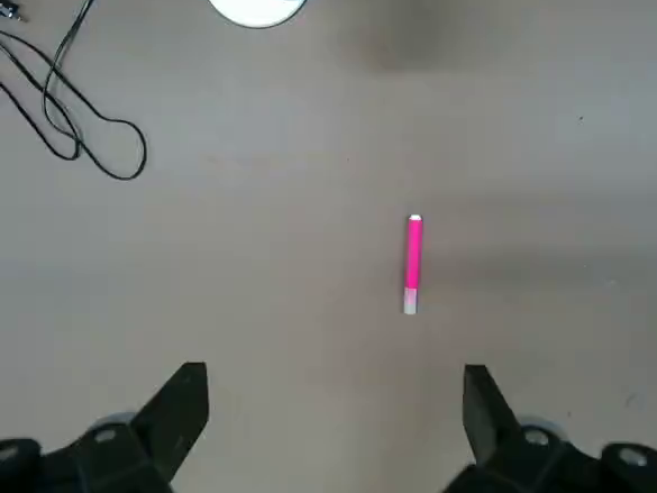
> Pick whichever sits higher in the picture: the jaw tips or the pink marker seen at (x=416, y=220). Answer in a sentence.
In the picture, the pink marker seen at (x=416, y=220) appears higher than the jaw tips.
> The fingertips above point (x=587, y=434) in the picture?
Yes.
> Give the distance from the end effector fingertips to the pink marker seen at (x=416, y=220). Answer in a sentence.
The pink marker is located 421 millimeters from the end effector's fingertips.
